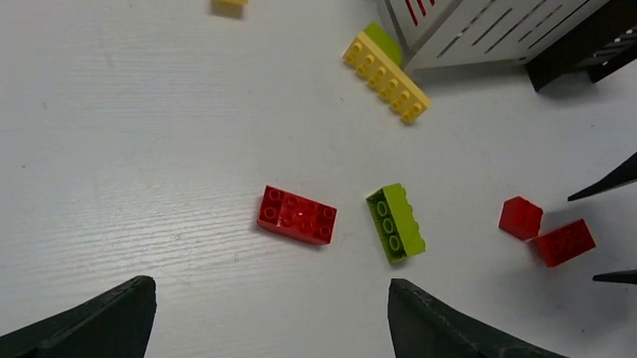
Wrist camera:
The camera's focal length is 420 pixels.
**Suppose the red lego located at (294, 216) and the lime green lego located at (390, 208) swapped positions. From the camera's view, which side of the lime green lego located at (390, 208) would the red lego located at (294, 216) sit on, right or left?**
right

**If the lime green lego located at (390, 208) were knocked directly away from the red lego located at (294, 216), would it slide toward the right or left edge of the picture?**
right

